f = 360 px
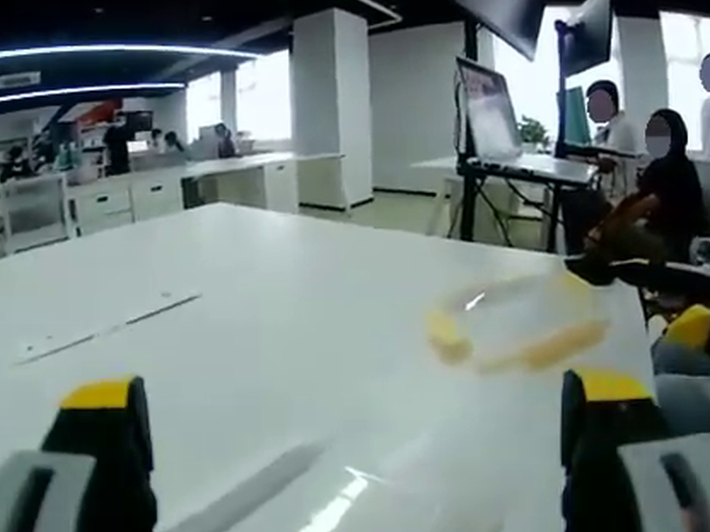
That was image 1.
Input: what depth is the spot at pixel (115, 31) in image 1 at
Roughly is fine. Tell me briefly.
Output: 2.9 m from the camera.
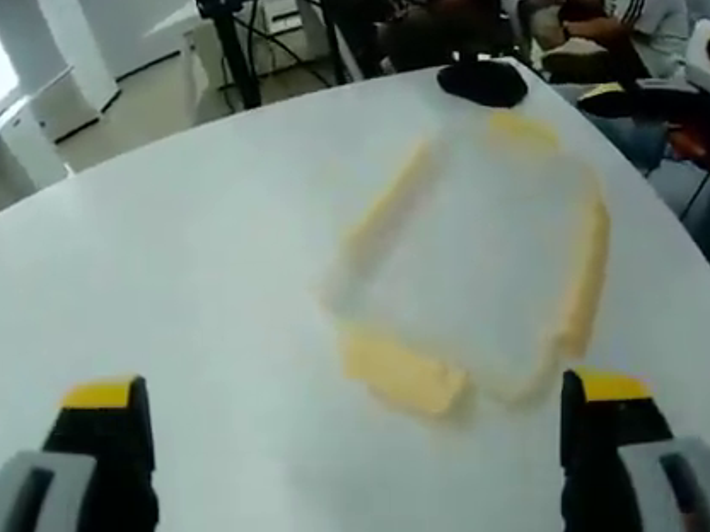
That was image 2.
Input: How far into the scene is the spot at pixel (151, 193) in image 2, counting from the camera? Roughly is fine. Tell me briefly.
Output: Depth: 0.3 m.
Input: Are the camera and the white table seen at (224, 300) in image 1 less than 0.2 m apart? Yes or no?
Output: no
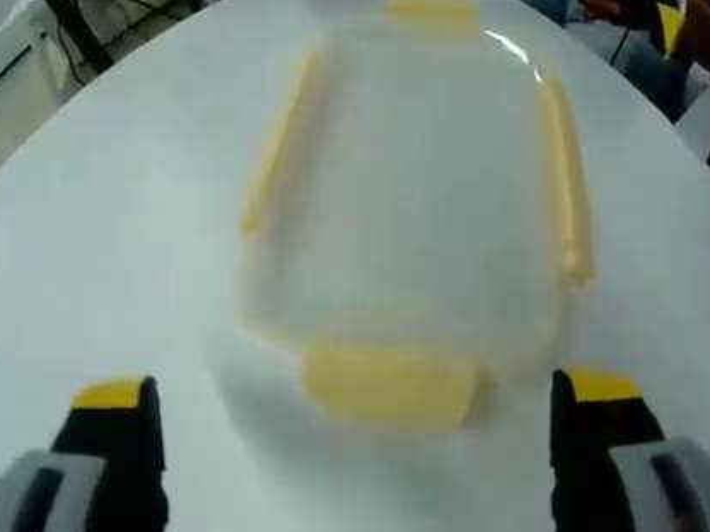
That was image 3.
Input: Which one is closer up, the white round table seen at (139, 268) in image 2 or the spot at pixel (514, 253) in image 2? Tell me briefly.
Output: Closer: the spot at pixel (514, 253) in image 2
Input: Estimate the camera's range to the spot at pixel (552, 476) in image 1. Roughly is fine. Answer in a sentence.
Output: It's roughly 0.2 m from the lens.
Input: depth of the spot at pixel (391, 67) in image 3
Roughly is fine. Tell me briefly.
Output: 0.2 m from the camera.
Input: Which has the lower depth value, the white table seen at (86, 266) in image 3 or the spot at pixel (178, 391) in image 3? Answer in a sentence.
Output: The spot at pixel (178, 391) in image 3 is closer to the camera.
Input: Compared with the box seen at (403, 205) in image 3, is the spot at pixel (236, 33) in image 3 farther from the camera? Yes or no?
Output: yes
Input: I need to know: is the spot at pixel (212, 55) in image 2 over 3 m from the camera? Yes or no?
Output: no
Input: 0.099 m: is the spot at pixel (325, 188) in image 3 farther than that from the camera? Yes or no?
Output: yes
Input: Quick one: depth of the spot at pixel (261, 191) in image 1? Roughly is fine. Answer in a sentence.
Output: Its depth is about 3.0 m.
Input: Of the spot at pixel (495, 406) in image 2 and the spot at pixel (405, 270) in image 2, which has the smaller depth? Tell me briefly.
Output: The spot at pixel (495, 406) in image 2, I think.
